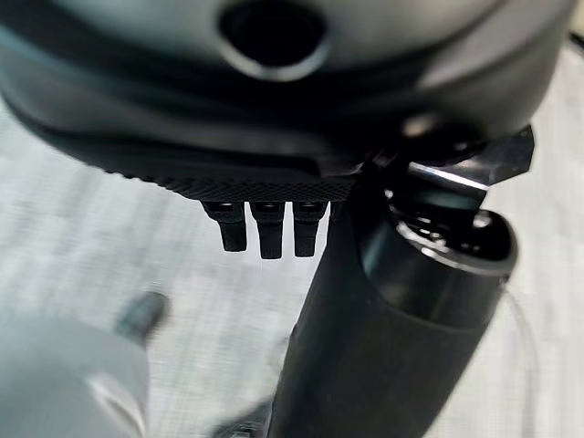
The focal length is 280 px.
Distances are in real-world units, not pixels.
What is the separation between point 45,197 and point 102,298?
0.263 m

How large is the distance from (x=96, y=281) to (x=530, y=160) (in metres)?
0.723

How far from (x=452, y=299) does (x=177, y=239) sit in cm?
66.7

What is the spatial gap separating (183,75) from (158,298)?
2.144ft

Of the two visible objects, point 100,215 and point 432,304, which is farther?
point 100,215

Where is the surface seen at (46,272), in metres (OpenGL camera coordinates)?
(-0.530, -0.088, -0.566)

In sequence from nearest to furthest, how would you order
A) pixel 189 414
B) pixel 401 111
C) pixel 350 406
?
1. pixel 401 111
2. pixel 350 406
3. pixel 189 414

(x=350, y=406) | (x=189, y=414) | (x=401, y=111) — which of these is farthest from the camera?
(x=189, y=414)

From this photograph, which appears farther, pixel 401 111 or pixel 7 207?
pixel 7 207

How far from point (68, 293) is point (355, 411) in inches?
27.43

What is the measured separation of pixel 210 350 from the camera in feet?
1.974

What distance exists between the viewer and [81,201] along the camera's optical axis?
2.020ft

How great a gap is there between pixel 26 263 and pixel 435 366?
2.568 feet

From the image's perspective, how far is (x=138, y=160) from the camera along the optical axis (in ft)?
0.202

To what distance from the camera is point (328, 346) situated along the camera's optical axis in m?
0.075

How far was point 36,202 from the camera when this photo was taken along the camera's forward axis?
599mm

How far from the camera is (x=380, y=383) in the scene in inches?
2.77

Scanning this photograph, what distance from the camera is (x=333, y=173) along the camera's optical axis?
0.224 ft

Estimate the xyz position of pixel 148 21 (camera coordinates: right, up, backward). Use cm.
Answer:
(-2.3, 3.1, -4.1)

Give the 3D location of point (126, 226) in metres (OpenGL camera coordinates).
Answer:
(-0.401, 0.006, -0.621)

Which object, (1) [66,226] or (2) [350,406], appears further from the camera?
(1) [66,226]

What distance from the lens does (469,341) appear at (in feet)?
0.204

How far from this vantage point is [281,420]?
0.351ft
